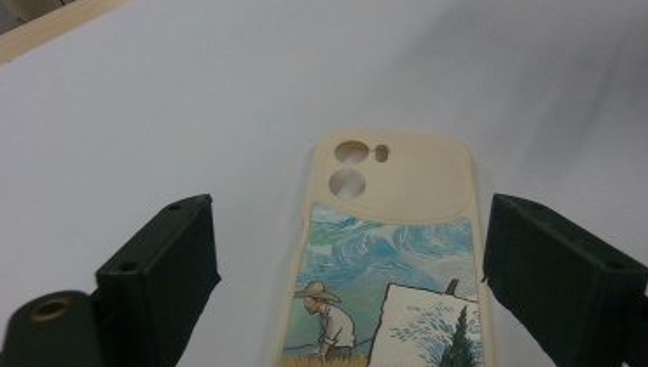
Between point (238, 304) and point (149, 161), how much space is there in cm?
10.7

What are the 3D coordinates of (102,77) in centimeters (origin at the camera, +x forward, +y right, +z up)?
(27.1, -15.9, 7.6)

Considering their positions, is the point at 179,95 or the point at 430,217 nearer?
the point at 430,217

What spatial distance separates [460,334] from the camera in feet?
0.466

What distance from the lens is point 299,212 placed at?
0.636 ft

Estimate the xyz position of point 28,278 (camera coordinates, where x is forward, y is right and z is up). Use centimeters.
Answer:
(17.3, -13.7, -4.4)

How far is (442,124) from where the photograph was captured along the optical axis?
0.759ft

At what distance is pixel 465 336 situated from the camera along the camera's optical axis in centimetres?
14.2

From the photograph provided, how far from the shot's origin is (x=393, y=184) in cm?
18.9

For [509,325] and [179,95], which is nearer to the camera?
[509,325]

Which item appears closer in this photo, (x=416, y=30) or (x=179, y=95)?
(x=179, y=95)

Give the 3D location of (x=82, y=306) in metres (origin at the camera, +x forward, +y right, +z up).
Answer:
(0.063, -0.041, -0.021)

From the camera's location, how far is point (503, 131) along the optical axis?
0.226 m

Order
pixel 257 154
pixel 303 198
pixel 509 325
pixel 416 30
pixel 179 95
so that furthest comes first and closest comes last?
pixel 416 30, pixel 179 95, pixel 257 154, pixel 303 198, pixel 509 325

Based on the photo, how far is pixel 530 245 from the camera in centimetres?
8.2

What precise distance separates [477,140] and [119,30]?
292 mm

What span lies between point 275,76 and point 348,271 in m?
0.162

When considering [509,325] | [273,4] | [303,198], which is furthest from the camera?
[273,4]

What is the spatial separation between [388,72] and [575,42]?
0.478 feet

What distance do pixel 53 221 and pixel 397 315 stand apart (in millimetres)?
178

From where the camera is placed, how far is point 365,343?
0.463ft

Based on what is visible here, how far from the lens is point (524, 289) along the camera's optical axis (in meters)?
0.083

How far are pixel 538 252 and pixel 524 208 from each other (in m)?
0.011
